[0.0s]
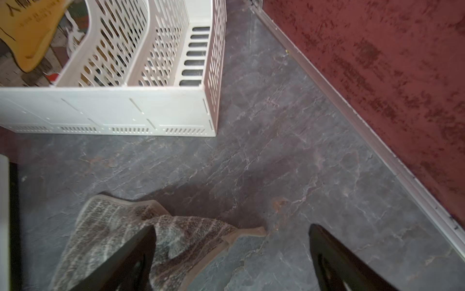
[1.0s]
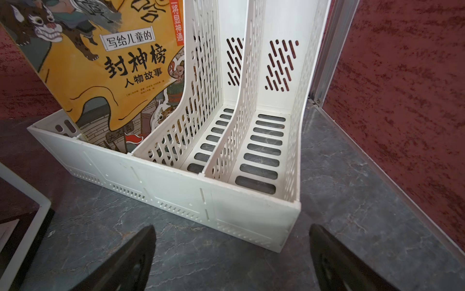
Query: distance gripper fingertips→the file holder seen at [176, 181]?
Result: That's about 8.2 centimeters.
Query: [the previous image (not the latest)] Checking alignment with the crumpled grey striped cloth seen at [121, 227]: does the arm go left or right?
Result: I'm going with left.
